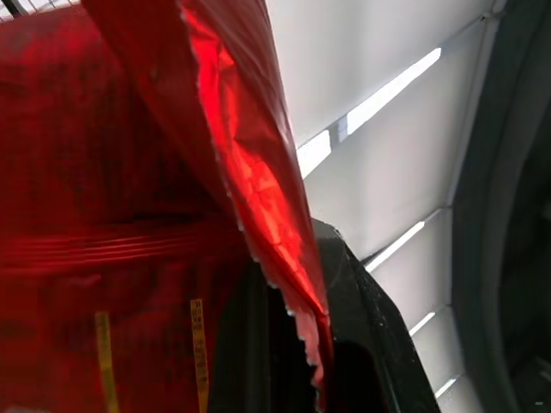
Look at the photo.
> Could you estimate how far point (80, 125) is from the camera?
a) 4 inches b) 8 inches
a) 4 inches
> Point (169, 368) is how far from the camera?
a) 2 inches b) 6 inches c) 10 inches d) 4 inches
d) 4 inches
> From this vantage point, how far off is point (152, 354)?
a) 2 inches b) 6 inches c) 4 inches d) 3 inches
c) 4 inches
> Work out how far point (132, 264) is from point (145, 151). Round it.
1 inch.
